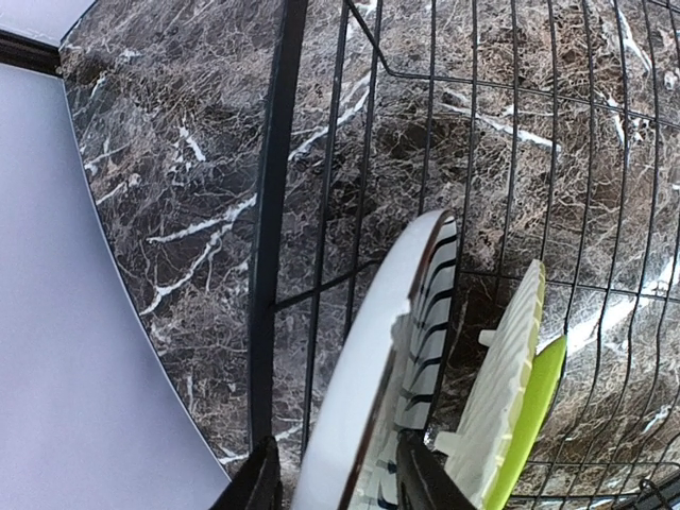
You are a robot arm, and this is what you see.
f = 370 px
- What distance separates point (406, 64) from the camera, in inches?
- Estimated at 8.7 inches.
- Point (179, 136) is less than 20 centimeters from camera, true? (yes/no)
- No.
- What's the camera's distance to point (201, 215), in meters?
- Approximately 0.274 meters.
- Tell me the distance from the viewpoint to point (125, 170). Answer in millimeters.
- It's 291 millimeters away.
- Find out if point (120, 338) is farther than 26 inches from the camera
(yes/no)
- No.
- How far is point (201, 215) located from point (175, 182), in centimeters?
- My estimate is 3.8 centimeters.
